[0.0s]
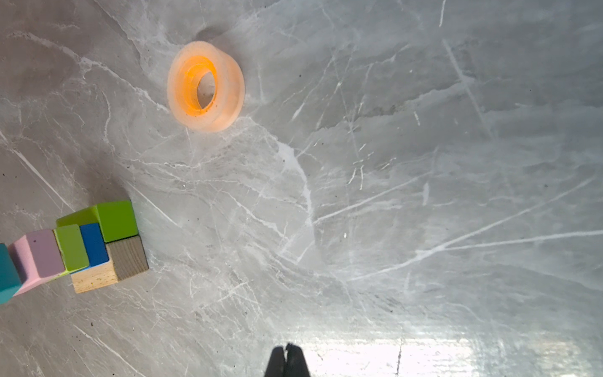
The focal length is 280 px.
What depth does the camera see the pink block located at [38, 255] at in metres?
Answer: 0.17 metres.
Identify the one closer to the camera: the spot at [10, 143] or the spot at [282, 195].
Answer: The spot at [282, 195].
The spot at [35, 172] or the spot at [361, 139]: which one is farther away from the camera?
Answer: The spot at [35, 172].
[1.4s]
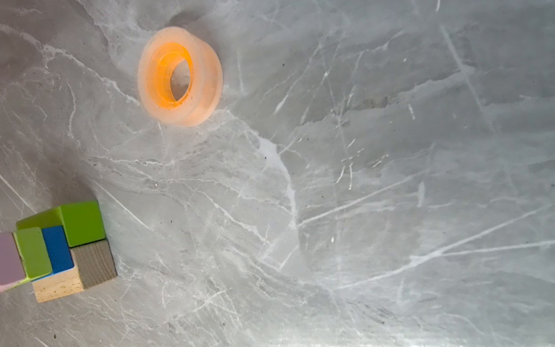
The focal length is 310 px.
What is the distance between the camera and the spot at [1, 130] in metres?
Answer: 0.29 metres.
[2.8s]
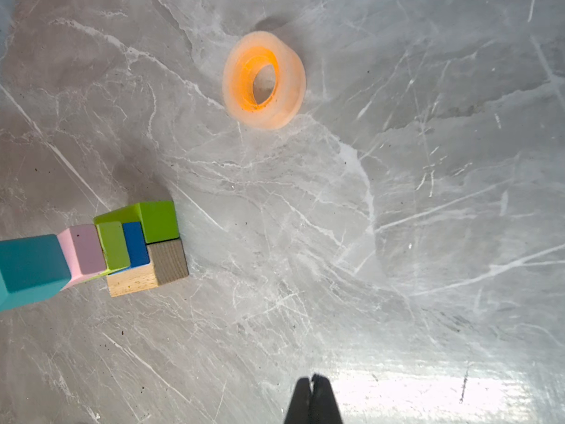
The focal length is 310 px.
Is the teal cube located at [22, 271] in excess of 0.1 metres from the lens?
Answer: Yep.
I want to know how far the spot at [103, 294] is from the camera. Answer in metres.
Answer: 0.33 metres.
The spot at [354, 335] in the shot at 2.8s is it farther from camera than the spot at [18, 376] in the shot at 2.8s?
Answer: Nope.
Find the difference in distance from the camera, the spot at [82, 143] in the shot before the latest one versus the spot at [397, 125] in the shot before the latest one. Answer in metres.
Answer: 0.09 metres.
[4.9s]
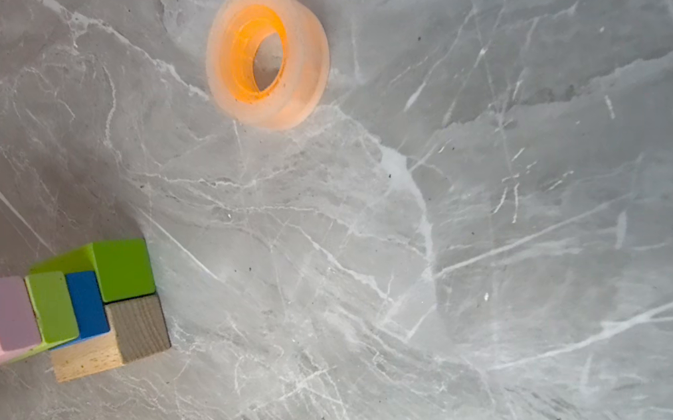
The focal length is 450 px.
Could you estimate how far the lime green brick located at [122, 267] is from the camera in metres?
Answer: 0.24 metres.
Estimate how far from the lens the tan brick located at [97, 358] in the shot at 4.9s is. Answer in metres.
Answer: 0.23 metres.
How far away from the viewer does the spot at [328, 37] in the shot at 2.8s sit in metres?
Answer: 0.18 metres.
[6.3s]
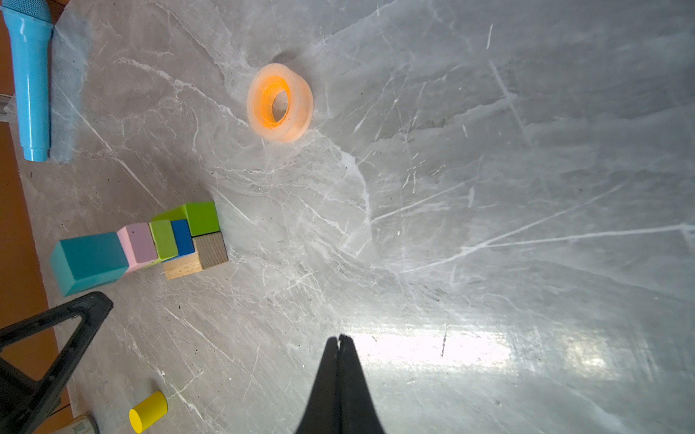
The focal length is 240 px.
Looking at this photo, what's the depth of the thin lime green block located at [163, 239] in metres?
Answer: 0.20 metres.
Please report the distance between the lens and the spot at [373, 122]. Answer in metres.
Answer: 0.17 metres.
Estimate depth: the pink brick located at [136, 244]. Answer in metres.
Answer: 0.18 metres.
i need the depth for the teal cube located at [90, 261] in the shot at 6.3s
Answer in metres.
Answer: 0.17 metres.
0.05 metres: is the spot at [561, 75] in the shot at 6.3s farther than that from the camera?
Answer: Yep.
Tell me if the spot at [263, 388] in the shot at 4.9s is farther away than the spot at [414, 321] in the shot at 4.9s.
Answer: Yep.
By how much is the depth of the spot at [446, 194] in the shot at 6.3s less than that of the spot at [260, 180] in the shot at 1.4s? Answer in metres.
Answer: 0.03 metres.
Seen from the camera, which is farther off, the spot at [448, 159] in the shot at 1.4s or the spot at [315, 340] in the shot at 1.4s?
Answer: The spot at [315, 340] in the shot at 1.4s.
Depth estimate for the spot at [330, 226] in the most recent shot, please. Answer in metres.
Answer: 0.19 metres.
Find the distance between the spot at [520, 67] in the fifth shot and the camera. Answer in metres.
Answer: 0.13 metres.
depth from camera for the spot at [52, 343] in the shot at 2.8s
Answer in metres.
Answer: 0.39 metres.
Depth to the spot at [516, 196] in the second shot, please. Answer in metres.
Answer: 0.14 metres.
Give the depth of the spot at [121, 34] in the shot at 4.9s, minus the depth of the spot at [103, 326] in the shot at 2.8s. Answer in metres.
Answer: -0.07 metres.
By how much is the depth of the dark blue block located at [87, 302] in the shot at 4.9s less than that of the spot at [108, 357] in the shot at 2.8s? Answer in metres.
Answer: 0.11 metres.
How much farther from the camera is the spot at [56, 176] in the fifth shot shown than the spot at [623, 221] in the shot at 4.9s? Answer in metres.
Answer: 0.28 metres.
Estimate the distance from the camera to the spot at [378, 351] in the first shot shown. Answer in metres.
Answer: 0.17 metres.
